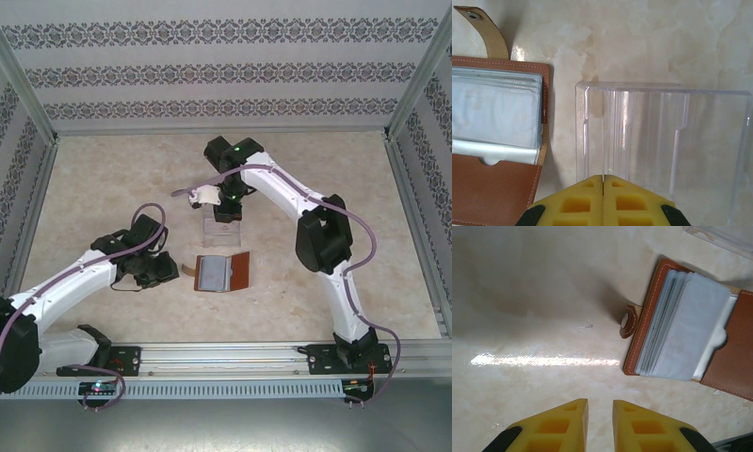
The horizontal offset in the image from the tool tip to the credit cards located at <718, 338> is 12.2 centimeters to the right.
